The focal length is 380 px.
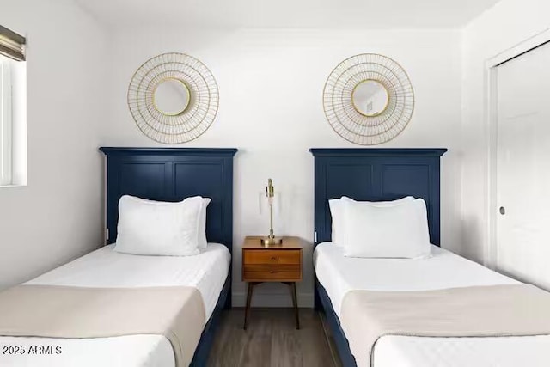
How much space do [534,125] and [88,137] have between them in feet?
10.5

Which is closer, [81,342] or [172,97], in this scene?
[81,342]

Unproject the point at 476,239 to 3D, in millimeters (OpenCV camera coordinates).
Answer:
(1637, 454, 3117)

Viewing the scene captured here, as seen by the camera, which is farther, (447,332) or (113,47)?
(113,47)

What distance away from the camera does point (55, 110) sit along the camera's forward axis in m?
2.57

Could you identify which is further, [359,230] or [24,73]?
[359,230]

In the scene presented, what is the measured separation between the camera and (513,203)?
2691 millimetres

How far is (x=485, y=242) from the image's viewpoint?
298 cm

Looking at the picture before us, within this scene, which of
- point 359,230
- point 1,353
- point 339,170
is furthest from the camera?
point 339,170

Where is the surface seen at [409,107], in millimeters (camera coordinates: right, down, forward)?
(1169, -657, 3336)

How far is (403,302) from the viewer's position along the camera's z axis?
1.78 meters

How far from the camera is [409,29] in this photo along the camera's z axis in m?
3.31

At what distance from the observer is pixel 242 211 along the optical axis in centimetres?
332

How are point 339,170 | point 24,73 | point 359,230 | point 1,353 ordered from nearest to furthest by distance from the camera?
point 1,353 < point 24,73 < point 359,230 < point 339,170

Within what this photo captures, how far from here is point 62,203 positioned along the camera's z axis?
2.66 m

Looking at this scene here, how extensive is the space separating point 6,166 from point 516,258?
10.9 feet

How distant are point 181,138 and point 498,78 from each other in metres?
2.55

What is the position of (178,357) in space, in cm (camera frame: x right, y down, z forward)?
(-36, 65, 142)

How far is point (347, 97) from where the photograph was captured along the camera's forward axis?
333 cm

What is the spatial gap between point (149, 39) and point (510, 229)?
10.6 ft

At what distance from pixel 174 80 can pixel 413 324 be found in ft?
8.85

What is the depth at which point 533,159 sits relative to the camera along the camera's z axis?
97.7 inches

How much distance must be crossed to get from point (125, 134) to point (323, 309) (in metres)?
2.26
